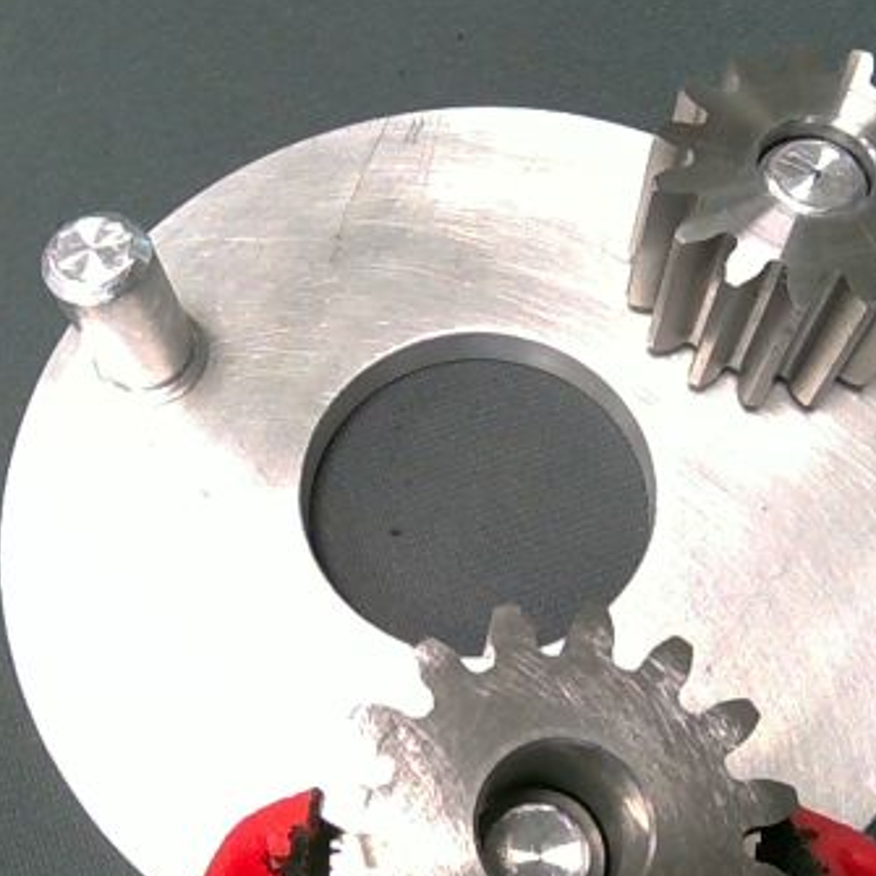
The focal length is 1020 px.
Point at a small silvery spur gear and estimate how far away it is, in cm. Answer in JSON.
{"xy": [804, 213], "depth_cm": 12.2}
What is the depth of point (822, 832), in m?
0.09
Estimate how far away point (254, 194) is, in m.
0.15
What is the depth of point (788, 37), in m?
0.17
